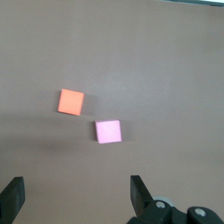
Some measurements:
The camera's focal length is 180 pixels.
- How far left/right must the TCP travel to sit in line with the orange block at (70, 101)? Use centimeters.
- Compared with the fingertips, the orange block at (70, 101) sits off to the side by 3.8 cm left.
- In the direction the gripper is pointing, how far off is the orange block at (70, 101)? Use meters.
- Ignoring sideways offset, the orange block at (70, 101) is ahead of the fingertips along the gripper's pointing direction by 0.335 m.
